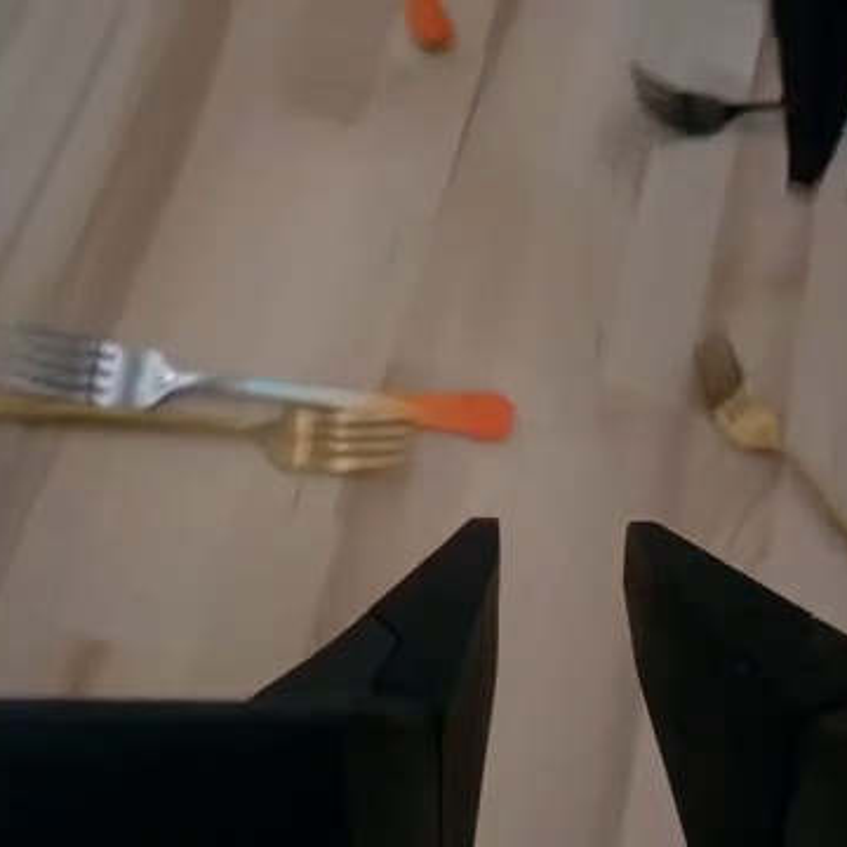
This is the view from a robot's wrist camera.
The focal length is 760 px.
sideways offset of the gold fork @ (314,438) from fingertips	left: 3.4 in
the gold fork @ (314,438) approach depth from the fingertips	7.5 in
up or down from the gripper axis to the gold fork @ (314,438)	down
